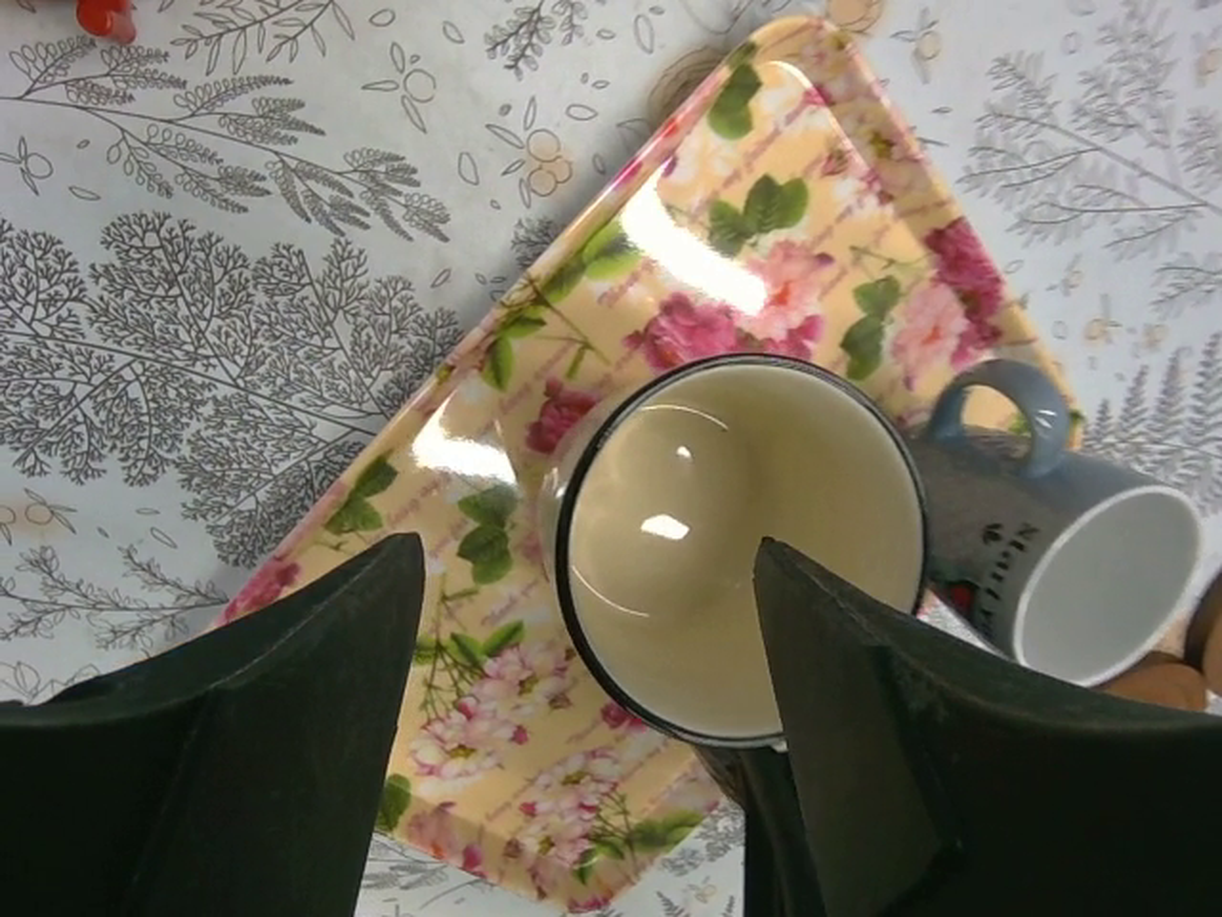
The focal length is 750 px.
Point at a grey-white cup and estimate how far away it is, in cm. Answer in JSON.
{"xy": [1062, 553], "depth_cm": 20.3}
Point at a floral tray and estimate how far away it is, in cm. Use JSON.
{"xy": [783, 220], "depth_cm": 23.9}
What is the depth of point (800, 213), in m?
0.239
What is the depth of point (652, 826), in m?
0.328
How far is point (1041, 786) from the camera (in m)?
0.054
